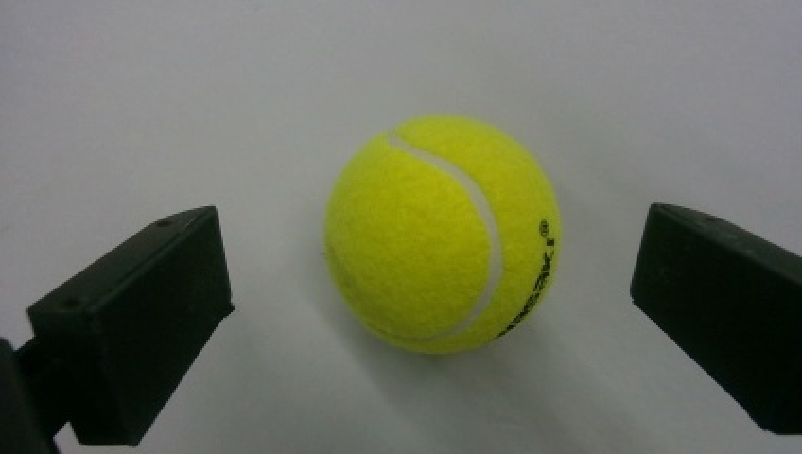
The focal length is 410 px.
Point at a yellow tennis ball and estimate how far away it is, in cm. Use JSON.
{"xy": [443, 214], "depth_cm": 9.2}
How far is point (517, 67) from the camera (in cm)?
18.8
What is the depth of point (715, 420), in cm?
13.0
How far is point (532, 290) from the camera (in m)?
0.101
